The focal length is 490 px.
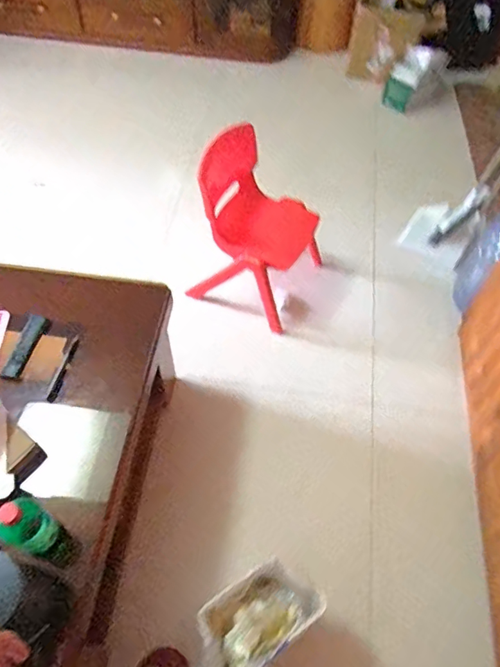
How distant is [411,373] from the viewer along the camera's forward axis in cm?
206.3

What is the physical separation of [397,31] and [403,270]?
128.9 centimetres

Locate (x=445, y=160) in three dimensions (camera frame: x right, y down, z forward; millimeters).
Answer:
(1037, -914, 2612)

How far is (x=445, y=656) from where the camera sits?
1.295m

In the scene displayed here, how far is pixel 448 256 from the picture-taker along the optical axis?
194.5 cm

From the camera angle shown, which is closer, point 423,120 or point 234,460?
point 234,460

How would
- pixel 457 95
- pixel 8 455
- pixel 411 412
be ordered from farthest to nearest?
pixel 457 95
pixel 411 412
pixel 8 455

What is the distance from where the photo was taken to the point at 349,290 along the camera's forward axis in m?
1.876

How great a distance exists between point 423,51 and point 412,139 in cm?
40.7

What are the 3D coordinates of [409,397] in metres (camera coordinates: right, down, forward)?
(0.664, 0.267, 2.058)

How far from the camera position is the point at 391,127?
103.26 inches

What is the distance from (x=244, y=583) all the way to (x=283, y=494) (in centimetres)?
62.4

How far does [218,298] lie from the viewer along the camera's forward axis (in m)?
1.741

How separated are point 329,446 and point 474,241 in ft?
3.102

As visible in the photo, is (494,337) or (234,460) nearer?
(494,337)

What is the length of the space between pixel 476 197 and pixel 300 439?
1.088m

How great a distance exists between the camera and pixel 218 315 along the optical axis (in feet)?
5.884

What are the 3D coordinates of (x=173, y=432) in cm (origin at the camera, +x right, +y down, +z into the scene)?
(-28.9, 37.1, 185.3)

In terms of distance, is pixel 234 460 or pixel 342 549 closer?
pixel 342 549

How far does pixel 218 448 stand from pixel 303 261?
30.05 inches

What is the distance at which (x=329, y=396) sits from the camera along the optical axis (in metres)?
1.695

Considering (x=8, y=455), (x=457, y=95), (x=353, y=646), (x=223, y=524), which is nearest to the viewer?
(x=8, y=455)

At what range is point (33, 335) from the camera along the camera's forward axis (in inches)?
46.73
